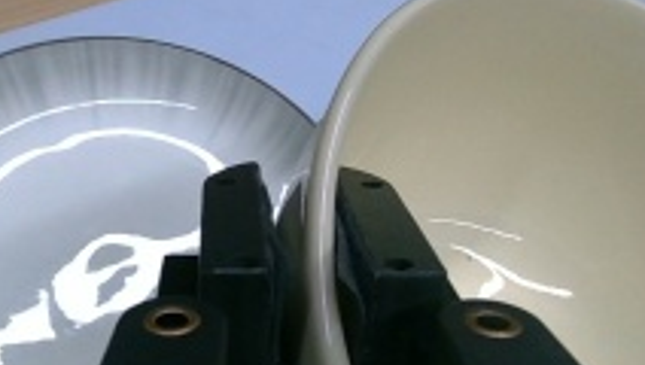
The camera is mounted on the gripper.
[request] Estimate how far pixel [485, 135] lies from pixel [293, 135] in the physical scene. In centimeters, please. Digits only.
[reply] 13.1
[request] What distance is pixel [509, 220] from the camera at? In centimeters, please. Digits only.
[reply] 16.0
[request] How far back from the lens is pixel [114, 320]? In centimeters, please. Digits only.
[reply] 22.9
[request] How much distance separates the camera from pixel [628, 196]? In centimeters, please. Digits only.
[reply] 14.7
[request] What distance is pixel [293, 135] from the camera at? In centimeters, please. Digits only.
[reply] 26.8
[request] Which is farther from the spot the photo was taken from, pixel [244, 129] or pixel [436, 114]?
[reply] pixel [244, 129]
